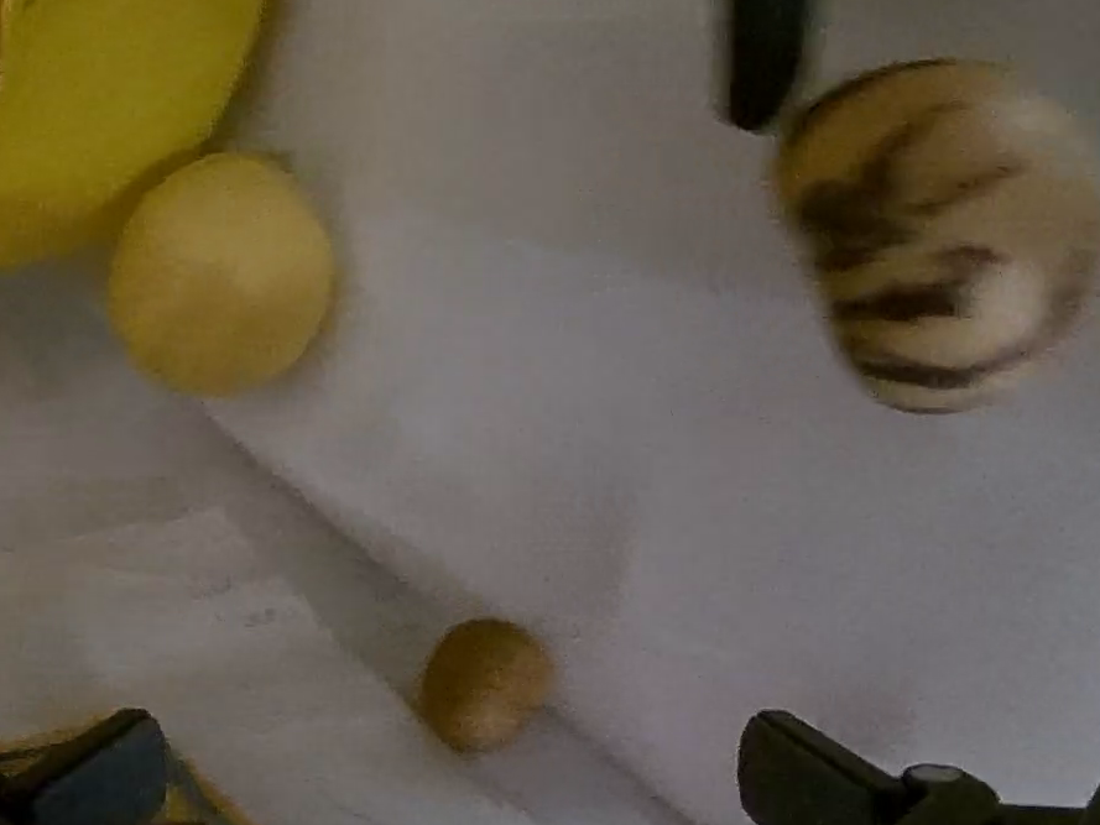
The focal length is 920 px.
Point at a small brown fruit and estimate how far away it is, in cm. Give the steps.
Location: (484, 680)
Endpoints: (441, 741), (525, 628)
Size in the image = √((525 - 441)² + (741 - 628)²) = 141 px
Actual size ≈ 3.4 cm
Distance from the camera = focal length × actual size / size in the image = 920 × 3.4 / 141 = 22.2 cm
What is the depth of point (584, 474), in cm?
20.4
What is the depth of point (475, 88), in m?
0.201
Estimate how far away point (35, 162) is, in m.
0.194
